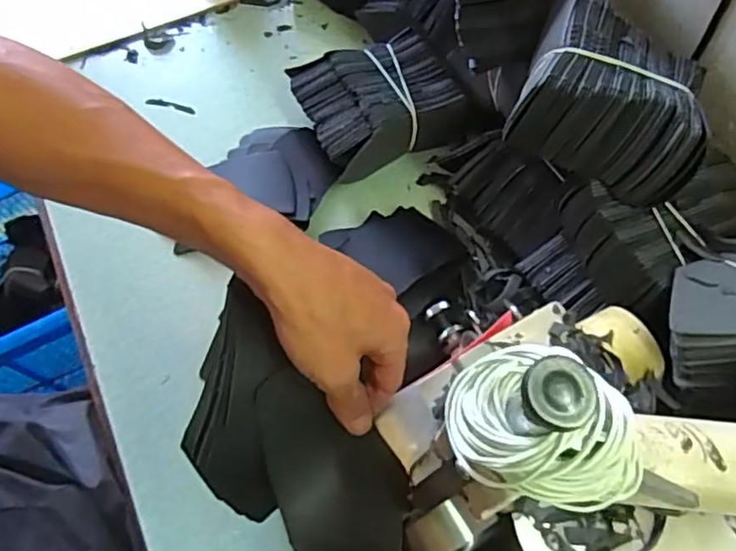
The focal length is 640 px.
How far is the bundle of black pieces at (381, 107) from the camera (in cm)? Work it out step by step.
Edge pixels: (312, 132), (452, 75)
Physical span ≈ 15.7 cm
Span in pixels = √((452 − 312)² + (132 − 75)²) = 151 px
Distance = focal length × physical span / span in pixels = 640 × 15.7 / 151 = 66.5 cm
